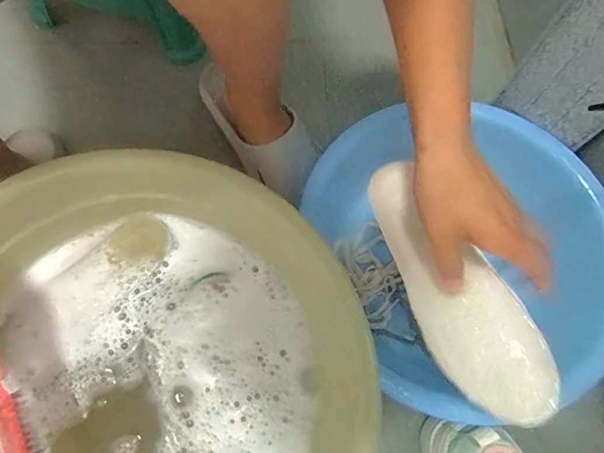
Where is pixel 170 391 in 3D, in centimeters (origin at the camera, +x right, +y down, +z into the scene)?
(-12.4, 15.5, 37.6)

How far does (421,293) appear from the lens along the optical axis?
0.36m

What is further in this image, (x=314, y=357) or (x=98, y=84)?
(x=98, y=84)

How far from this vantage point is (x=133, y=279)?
0.41 metres

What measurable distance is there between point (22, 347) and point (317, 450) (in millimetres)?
295

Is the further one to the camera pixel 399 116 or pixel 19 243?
pixel 399 116

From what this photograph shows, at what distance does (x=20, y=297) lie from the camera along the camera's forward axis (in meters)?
0.38

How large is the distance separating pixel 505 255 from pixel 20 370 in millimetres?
435

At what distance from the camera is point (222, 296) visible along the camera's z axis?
1.332 feet

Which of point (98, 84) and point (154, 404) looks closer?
point (154, 404)

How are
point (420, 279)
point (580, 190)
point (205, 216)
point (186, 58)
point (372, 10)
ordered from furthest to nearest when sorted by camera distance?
point (372, 10), point (186, 58), point (580, 190), point (205, 216), point (420, 279)

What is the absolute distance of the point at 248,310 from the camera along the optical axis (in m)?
0.40

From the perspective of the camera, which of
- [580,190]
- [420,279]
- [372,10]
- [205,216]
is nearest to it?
[420,279]

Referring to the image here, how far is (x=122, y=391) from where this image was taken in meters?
0.38

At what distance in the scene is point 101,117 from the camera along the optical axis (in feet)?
2.12

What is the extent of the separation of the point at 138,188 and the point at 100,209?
0.05m

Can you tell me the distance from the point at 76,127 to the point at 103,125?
0.04 m

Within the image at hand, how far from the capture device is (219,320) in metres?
0.40

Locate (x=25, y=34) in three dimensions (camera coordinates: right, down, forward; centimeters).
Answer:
(-41.5, -28.8, 58.7)

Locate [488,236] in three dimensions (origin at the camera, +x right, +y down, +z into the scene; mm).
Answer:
(134, 7, 302)

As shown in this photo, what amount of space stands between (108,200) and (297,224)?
7.49 inches

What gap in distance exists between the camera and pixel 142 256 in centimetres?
41.5

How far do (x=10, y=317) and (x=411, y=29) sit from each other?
1.426 ft
